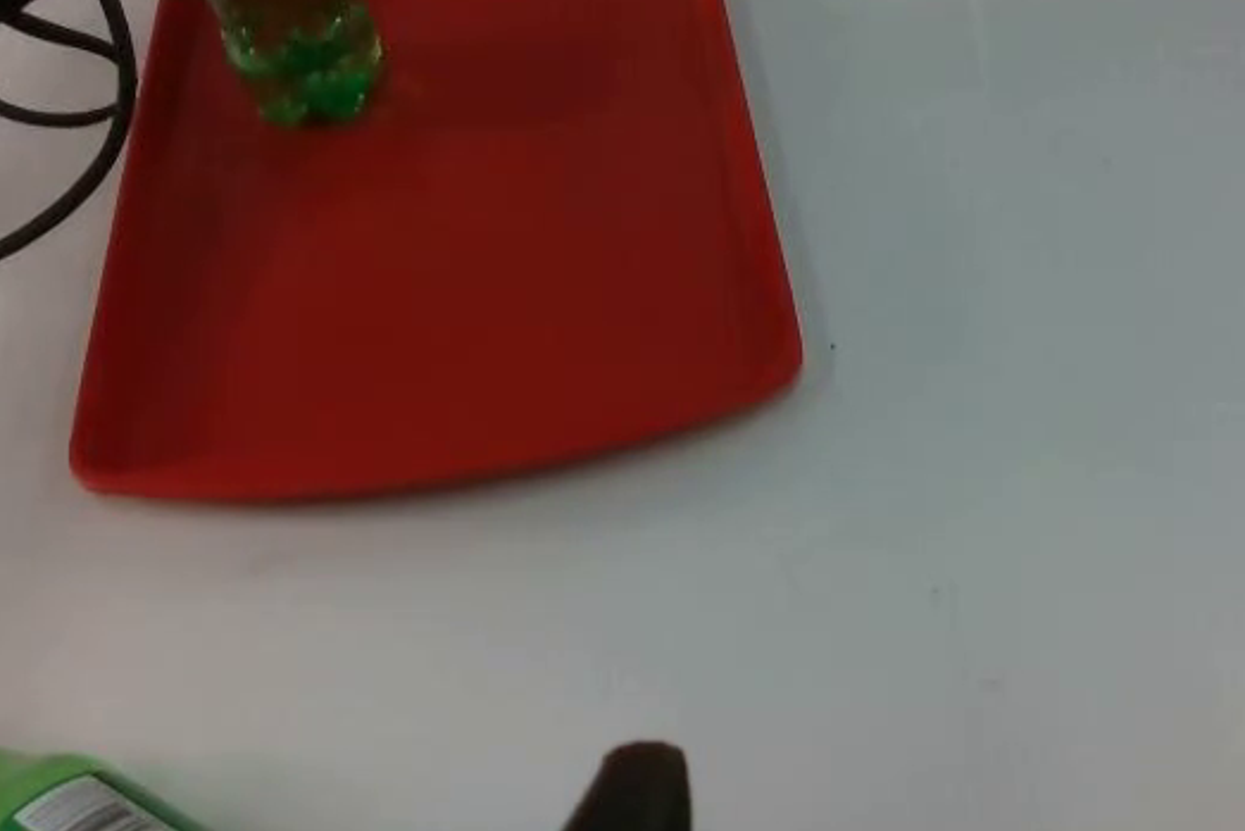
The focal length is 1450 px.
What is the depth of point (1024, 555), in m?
0.463
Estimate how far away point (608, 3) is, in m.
0.672
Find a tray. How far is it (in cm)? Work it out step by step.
Location: (470, 260)
Edges: (109, 236), (747, 113)
Size in the image = sqrt((747 - 109)^2 + (236 - 113)^2) = 650 px
Actual size: about 25.7 cm
Distance from the camera = focal length * actual size / size in the image = 1450 * 25.7 / 650 = 57.3 cm
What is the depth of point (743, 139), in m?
0.590
